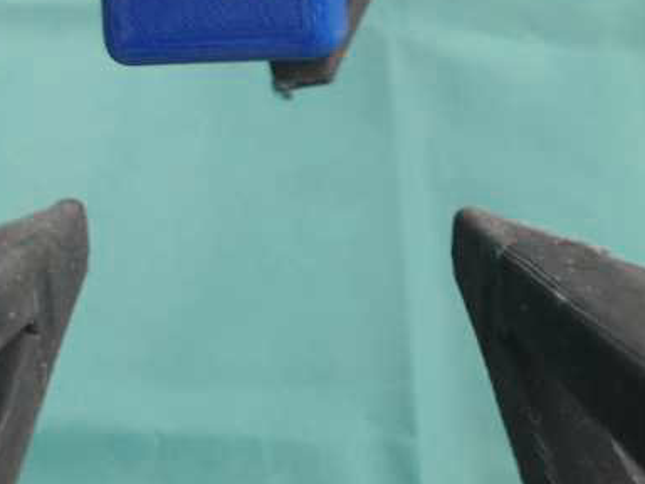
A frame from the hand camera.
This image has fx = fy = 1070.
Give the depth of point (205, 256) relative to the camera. 50.3 centimetres
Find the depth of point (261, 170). 53.8 centimetres
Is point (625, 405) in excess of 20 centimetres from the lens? no
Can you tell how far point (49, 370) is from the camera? 14.8 centimetres
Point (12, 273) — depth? 12.6 centimetres
